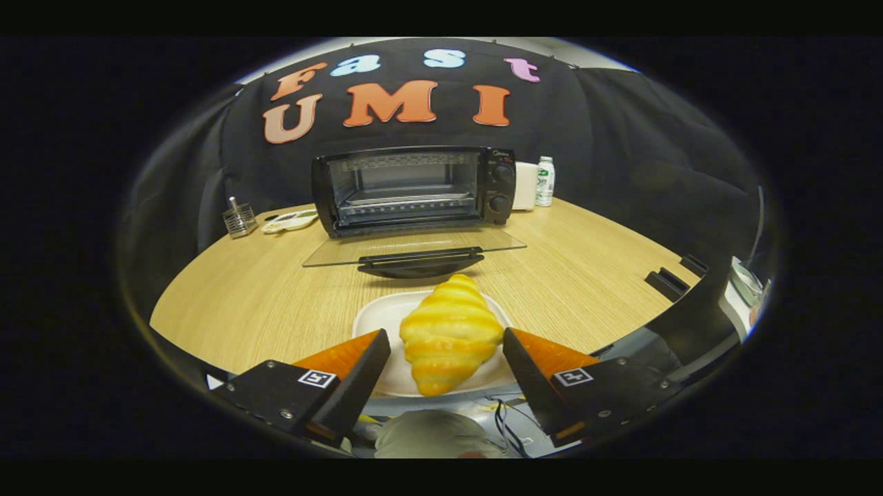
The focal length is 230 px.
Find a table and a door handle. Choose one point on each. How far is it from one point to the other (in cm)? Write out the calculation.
Table: pixel (276, 288), depth: about 25.2 cm
Door handle: pixel (421, 262), depth: about 26.2 cm
Difference in the image plane: about 21.8 cm
Depth difference = 26.2 - 25.2 = 1.0 cm
Straight-line distance = sqrt(difference in the image plane^2 + depth difference^2) = sqrt(21.8^2 + 1.0^2) = 21.8 cm
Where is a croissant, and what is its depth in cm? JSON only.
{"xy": [450, 333], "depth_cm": 12.8}
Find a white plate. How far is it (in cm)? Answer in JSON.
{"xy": [376, 319], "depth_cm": 21.1}
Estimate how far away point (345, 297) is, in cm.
25.0
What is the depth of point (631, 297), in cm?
24.2
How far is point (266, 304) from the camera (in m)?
0.218
